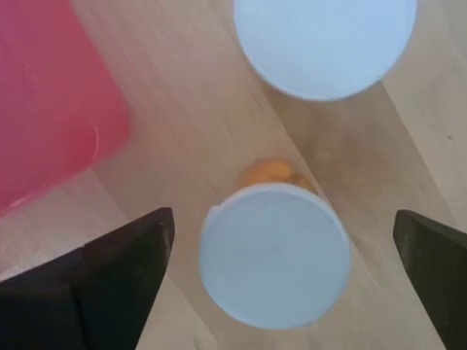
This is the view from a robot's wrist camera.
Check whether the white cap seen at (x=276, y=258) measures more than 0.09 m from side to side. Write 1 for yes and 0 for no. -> 0
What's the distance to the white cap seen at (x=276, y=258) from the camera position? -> 0.092 m
